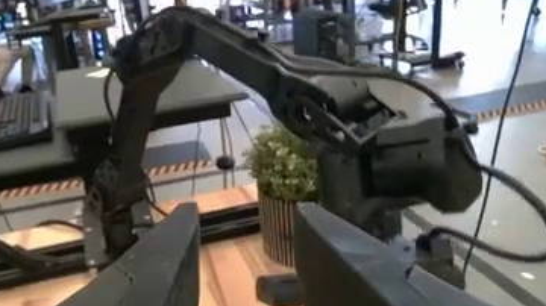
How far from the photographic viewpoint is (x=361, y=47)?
5.705 meters

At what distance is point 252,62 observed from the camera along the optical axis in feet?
1.589

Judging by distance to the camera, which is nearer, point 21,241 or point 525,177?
point 21,241

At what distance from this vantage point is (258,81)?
19.05 inches

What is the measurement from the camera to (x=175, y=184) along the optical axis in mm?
3069

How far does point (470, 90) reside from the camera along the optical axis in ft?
15.192

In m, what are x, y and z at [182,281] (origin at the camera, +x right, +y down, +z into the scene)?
(-0.014, 0.020, 0.075)

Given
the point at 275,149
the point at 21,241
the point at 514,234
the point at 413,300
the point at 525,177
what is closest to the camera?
the point at 413,300

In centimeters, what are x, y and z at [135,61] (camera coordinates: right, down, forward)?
(-16.6, -11.1, 57.3)

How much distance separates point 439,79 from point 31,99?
4.292 metres

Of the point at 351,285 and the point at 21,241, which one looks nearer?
the point at 351,285

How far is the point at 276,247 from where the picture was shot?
0.783 meters

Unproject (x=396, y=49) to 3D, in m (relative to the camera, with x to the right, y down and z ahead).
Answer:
(1.275, -1.095, 5.334)

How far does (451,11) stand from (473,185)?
18.629ft

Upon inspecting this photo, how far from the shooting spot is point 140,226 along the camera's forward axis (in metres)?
0.813

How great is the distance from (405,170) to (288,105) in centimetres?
11.5

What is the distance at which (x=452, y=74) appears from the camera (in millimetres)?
5128

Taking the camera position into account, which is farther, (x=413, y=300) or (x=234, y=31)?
(x=234, y=31)

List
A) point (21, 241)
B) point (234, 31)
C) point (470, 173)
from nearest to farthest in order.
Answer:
point (470, 173) → point (234, 31) → point (21, 241)

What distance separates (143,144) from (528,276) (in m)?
2.016

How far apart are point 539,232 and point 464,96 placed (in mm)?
2231

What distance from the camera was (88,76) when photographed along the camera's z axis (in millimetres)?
1452

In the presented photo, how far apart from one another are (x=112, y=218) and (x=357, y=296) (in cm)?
75.2
